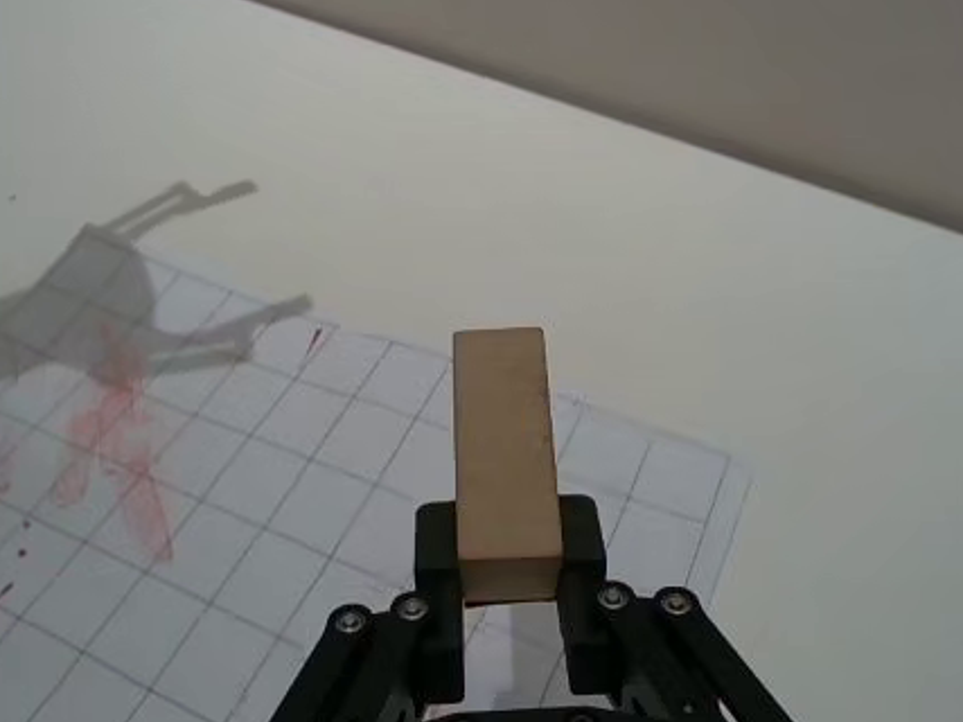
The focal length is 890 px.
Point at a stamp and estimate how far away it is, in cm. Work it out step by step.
Position in the image: (506, 445)
Endpoints: (497, 331), (513, 601)
Apparent span = sqrt((513 - 497)^2 + (601 - 331)^2) = 270 px
True span ≈ 5.0 cm
Depth = focal length * true span / apparent span = 890 * 5.0 / 270 = 16.5 cm
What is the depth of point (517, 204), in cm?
35.0
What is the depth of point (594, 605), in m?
0.149
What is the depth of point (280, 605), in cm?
25.3
